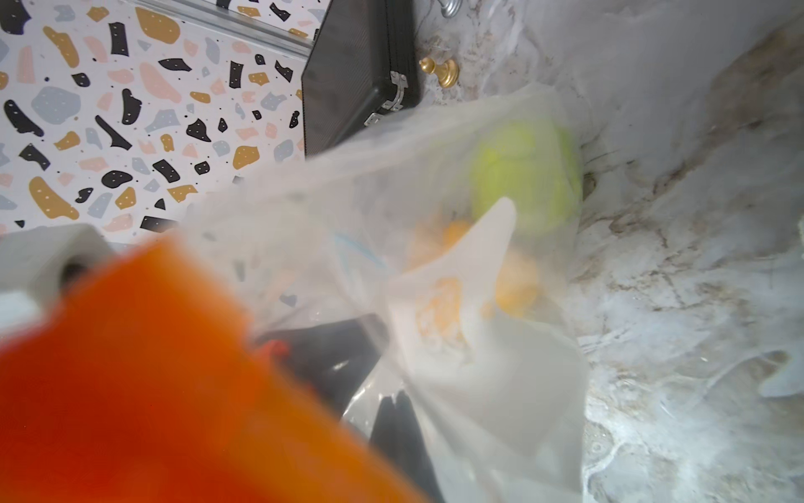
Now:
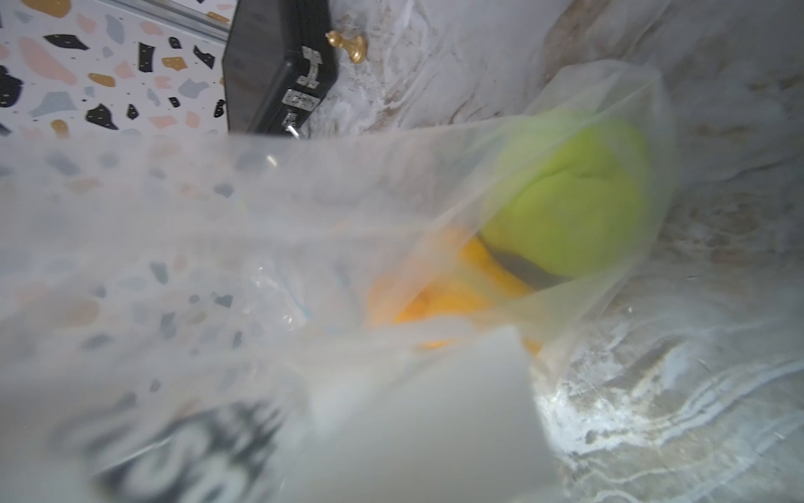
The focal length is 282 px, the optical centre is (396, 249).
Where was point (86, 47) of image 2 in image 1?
[189, 68]
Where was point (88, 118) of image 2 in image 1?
[188, 132]
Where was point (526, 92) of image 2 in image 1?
[678, 143]
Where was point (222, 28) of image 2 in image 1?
[300, 43]
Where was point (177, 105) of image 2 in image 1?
[259, 117]
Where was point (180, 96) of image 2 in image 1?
[261, 109]
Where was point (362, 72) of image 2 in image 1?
[450, 96]
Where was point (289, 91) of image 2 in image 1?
[373, 114]
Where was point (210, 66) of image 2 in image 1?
[288, 79]
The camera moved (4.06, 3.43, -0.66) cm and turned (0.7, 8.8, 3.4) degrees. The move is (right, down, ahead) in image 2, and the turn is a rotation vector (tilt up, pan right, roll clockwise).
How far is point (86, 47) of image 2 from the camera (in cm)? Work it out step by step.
Same point in image 1: (189, 68)
Lens distortion: small, but non-square pixels can throw off triangulation
Depth ~ 50.6 cm
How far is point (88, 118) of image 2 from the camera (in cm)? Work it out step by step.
Same point in image 1: (188, 132)
Lens distortion: small, but non-square pixels can throw off triangulation
Depth ~ 50.9 cm
